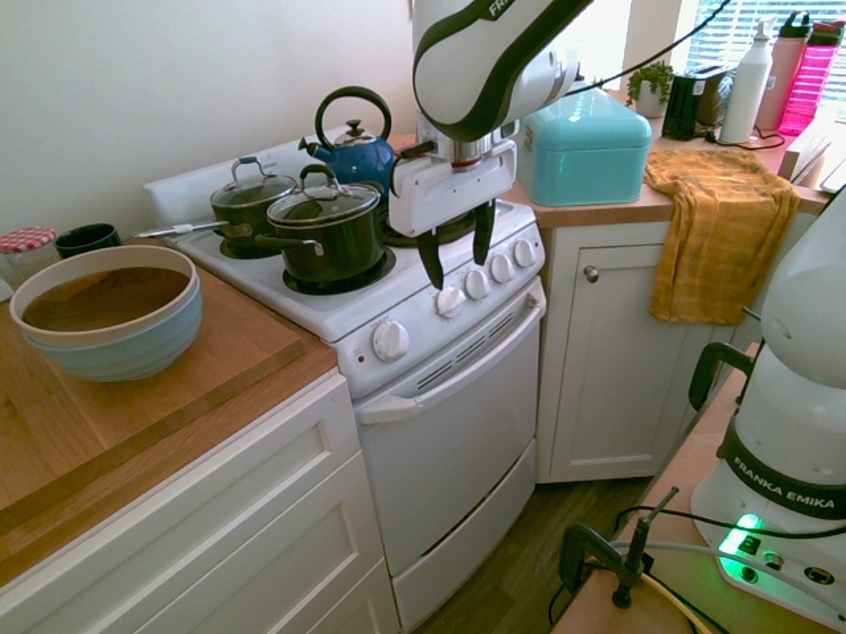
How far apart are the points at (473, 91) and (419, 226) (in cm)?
20.3
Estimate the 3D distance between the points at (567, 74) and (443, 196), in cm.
18.7
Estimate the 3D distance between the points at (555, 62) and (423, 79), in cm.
13.0
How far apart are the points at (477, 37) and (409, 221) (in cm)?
22.4
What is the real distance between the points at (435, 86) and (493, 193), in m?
0.254
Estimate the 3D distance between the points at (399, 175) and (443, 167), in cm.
5.6
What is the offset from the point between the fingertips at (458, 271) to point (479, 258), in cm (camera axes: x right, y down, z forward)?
3.1, -2.0, 1.7
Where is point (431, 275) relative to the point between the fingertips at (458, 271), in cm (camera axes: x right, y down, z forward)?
-3.7, 0.8, -3.5
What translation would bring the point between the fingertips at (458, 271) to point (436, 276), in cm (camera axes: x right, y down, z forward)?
-3.0, 1.1, -4.3
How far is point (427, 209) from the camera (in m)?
0.611
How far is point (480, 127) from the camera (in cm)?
45.6
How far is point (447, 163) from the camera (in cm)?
60.5
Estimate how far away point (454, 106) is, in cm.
44.5
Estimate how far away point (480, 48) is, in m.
0.415
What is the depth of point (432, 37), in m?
0.442
